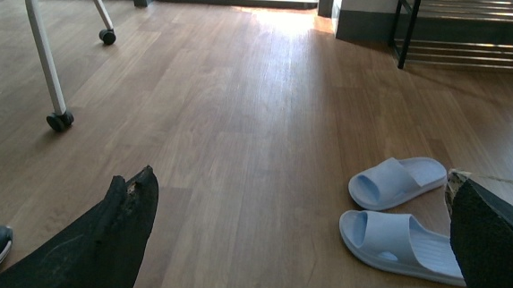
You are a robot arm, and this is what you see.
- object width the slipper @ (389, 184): 9.3 centimeters.
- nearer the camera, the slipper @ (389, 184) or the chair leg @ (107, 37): The slipper.
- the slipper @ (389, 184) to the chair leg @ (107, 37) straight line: 112.8 centimeters.
